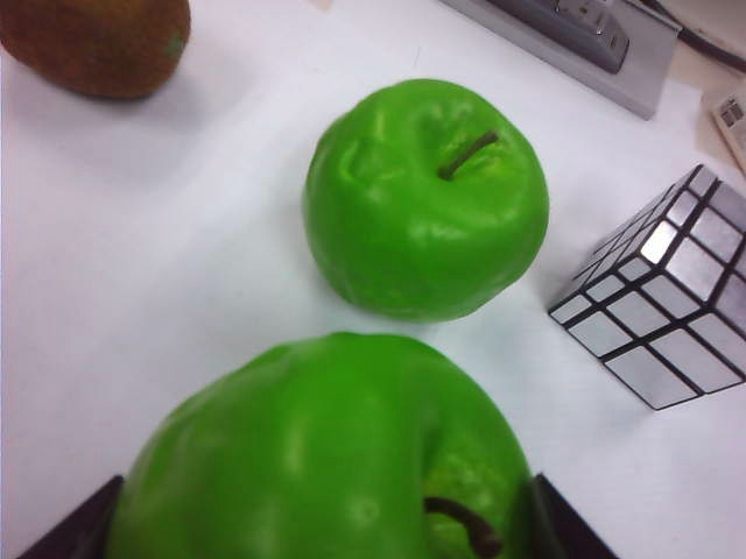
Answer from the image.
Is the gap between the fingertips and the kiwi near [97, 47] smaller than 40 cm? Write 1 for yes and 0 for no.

1

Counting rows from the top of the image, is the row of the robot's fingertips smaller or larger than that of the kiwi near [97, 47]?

larger

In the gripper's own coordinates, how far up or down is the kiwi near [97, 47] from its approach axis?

up: 5.4 cm

